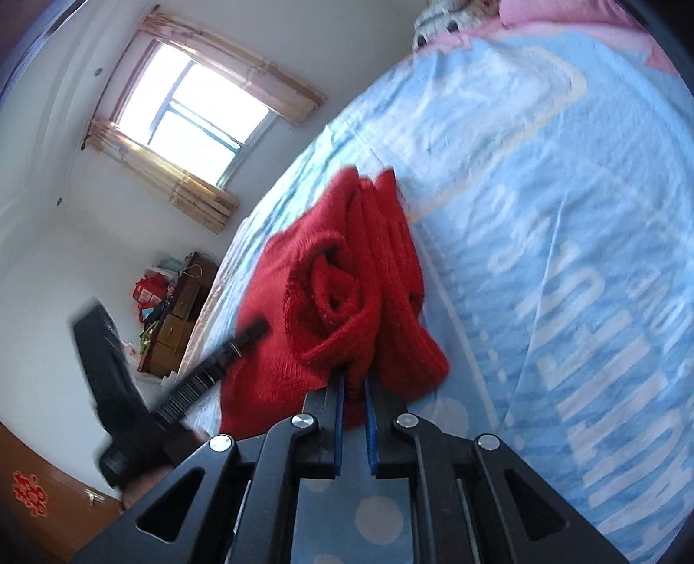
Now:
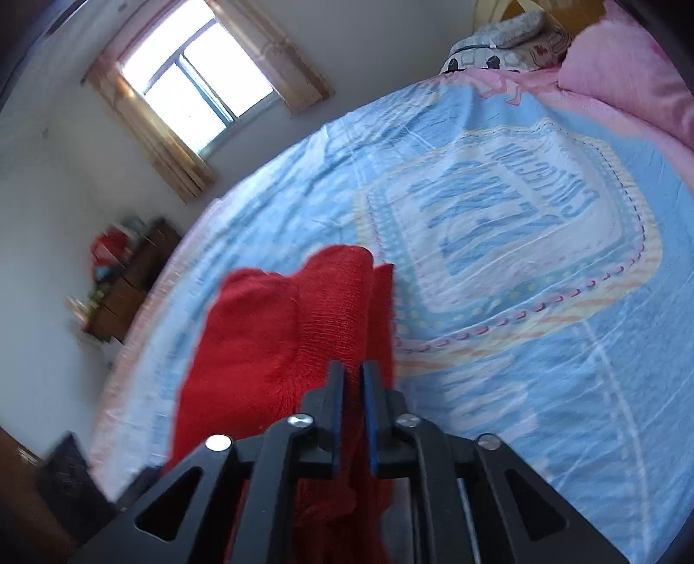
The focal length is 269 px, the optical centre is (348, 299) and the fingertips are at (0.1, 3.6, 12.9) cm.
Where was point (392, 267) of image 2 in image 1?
[393, 170]
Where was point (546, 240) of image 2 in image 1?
[496, 111]
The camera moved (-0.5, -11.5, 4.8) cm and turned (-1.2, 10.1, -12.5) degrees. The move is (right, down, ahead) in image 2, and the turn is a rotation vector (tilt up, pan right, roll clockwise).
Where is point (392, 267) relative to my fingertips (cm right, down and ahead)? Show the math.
In image 1: (393, 170)
Lens distortion: too large to triangulate
Estimated depth ≈ 22.9 cm
Right of the camera = (x - centre x) × depth / focal length = (392 - 348) × 22.9 / 269 = 3.7 cm
Down from the camera = (y - centre y) × depth / focal length = (267 - 299) × 22.9 / 269 = -2.7 cm
Offset = (right, down, depth) - fingertips = (3.7, -2.7, 22.9) - (0.1, 3.6, 12.9) = (3.6, -6.3, 10.0) cm
Between the fingers? no
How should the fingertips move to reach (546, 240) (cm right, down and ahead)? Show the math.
In image 1: (496, 111)
Lens distortion: too large to triangulate
Estimated depth ≈ 17.0 cm
Right of the camera ≈ 16.1 cm
Down from the camera ≈ -4.8 cm
Offset = (right, down, depth) - fingertips = (16.1, -4.8, 17.0) - (0.1, 3.6, 12.9) = (16.0, -8.4, 4.1) cm
Between the fingers? no
